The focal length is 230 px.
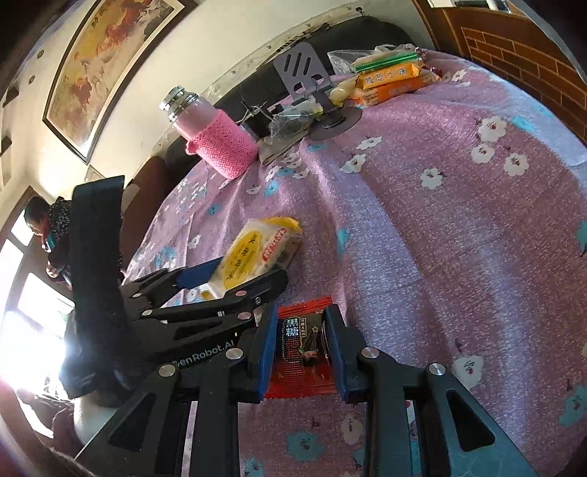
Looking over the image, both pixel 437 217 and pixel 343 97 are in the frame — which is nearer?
pixel 437 217

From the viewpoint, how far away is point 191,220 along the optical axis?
342 mm

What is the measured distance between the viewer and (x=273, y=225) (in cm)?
19.0

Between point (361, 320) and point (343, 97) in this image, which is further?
point (343, 97)

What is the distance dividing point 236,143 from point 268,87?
1117 mm

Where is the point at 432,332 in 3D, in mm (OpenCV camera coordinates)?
(66, 40, 93)

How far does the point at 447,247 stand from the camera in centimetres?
10.9

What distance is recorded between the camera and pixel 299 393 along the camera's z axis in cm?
9.1

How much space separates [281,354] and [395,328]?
59 millimetres

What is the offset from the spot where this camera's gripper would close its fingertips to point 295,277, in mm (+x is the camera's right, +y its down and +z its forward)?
(-4, -17, 40)

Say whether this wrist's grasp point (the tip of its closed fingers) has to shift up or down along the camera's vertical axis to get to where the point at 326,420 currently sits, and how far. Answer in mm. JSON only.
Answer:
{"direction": "down", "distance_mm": 59}

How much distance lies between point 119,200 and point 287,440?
16.1cm

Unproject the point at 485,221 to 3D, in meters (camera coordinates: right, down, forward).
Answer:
(0.109, -0.018, 0.098)

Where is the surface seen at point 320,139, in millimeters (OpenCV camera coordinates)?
(27, -144, 262)

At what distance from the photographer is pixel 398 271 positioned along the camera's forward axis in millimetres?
120

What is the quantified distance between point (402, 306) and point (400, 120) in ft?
0.617

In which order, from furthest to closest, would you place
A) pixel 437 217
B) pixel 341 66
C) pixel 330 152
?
pixel 341 66 → pixel 330 152 → pixel 437 217

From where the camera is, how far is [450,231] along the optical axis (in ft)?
0.368

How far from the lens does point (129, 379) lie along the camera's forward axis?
0.069 m

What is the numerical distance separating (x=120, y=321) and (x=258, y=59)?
1.626 metres

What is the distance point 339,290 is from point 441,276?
0.063 m

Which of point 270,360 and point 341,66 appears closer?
point 270,360

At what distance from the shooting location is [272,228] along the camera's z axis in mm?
187

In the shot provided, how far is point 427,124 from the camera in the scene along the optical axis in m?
0.159

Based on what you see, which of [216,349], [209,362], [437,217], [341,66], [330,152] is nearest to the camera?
[209,362]

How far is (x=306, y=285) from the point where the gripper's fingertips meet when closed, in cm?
3.4

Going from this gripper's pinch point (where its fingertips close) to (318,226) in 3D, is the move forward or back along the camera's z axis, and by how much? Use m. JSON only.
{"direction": "forward", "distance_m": 0.051}
